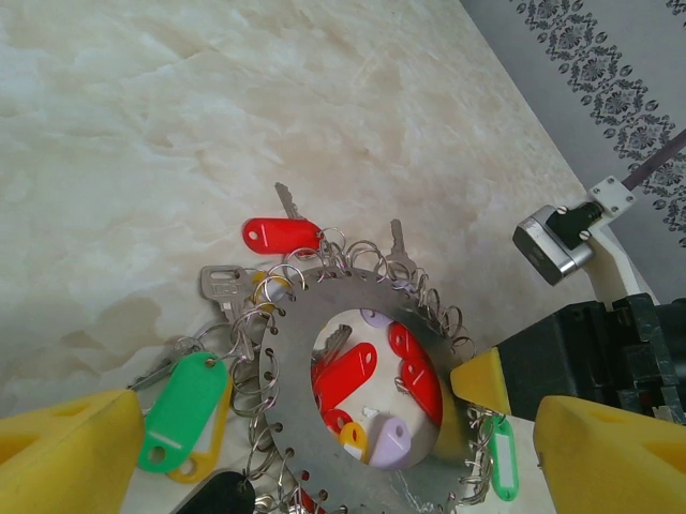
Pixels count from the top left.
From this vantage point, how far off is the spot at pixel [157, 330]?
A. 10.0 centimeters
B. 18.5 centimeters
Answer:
B
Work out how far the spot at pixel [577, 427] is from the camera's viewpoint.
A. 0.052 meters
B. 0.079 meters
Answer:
B
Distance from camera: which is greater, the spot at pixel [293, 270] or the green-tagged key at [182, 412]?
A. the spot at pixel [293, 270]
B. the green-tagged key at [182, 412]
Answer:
A
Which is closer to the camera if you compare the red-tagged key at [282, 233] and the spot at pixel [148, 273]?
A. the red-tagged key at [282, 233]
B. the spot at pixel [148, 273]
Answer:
B
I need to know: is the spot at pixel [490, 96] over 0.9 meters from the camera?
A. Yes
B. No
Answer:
B
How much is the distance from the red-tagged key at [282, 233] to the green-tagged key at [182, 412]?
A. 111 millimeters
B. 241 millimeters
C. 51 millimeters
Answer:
A
